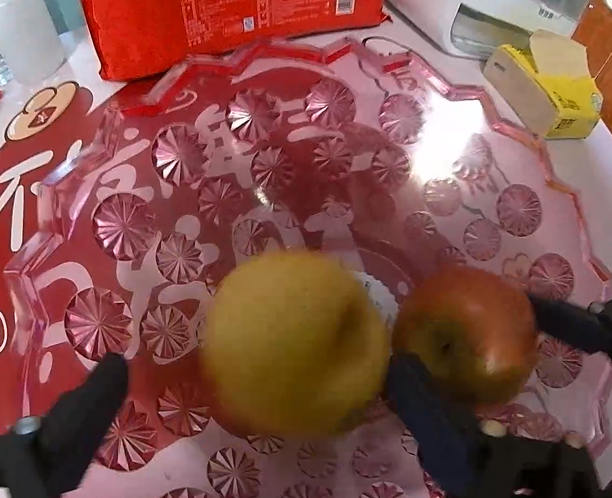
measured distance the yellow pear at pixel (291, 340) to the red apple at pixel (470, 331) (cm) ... 6.8
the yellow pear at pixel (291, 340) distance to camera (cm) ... 8.9
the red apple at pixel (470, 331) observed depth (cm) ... 11.0
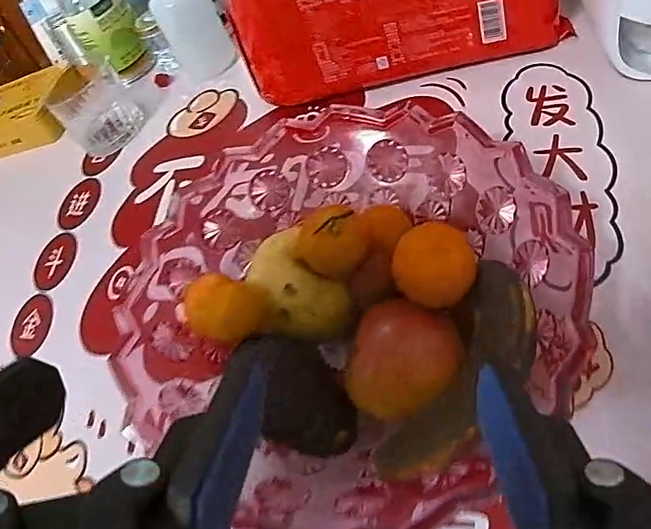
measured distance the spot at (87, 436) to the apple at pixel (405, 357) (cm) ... 25.3
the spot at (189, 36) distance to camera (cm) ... 49.8
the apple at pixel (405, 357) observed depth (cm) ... 25.6
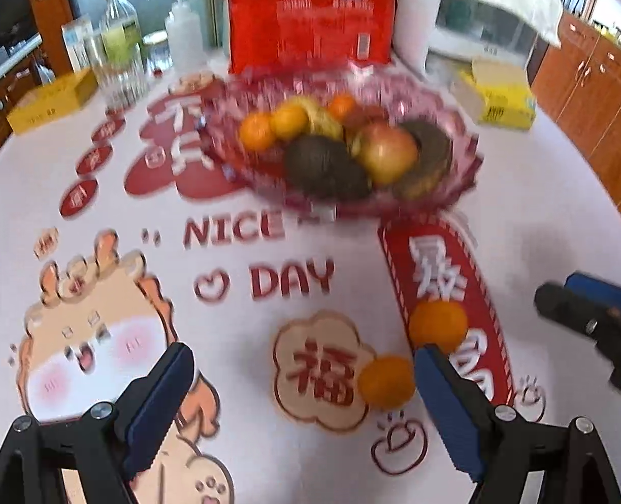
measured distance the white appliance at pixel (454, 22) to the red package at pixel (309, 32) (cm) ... 24.1
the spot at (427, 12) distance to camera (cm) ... 37.0
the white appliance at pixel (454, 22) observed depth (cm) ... 36.8
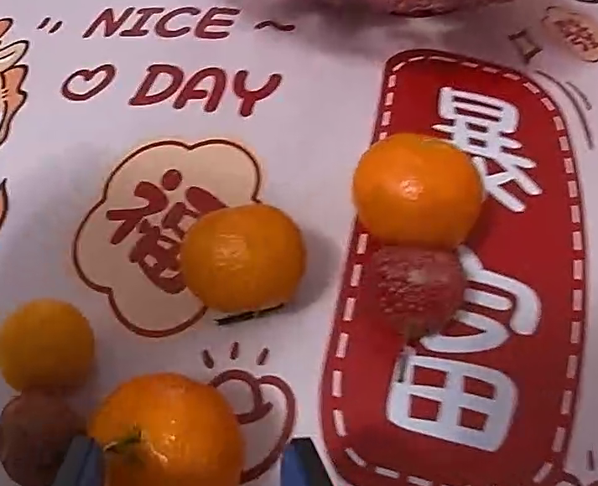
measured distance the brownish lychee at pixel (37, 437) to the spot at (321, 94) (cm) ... 18.5
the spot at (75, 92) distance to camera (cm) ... 24.3
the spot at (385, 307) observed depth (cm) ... 15.7
